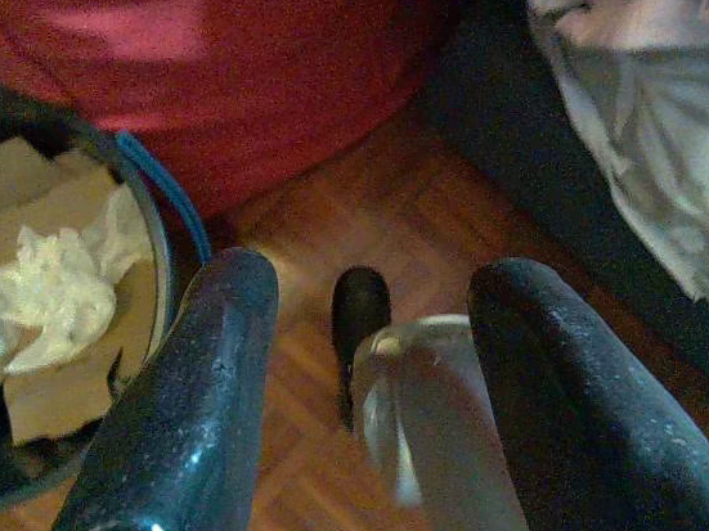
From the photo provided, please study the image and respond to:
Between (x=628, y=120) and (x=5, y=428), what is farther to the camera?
(x=5, y=428)

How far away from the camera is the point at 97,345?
454mm

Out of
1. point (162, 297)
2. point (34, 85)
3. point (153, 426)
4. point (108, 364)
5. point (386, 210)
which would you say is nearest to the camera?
point (153, 426)

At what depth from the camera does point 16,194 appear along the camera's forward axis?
45.1 centimetres

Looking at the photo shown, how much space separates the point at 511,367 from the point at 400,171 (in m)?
0.596

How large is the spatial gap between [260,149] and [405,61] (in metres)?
0.193

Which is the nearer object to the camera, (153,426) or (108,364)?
(153,426)

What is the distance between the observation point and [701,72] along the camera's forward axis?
316mm

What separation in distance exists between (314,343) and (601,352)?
1.914 ft

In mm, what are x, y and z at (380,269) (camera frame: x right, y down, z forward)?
(30, 5, 654)

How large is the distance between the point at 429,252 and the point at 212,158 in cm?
30.9

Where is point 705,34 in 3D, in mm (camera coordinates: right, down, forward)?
(172, -114, 254)

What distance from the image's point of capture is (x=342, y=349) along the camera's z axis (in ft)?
2.026

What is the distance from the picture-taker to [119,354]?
1.454 ft

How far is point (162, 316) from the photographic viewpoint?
36.4 centimetres

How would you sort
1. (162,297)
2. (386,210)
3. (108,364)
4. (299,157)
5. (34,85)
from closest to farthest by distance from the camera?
(34,85) < (162,297) < (108,364) < (299,157) < (386,210)

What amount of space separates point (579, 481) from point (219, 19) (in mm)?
325

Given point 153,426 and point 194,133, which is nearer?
point 153,426

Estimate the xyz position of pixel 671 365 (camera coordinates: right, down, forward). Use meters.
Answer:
(0.405, 0.128, 0.674)

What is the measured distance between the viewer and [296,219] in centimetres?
65.3

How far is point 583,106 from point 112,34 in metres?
0.340

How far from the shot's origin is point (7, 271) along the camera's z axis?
1.576 feet

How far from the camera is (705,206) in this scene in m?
0.389
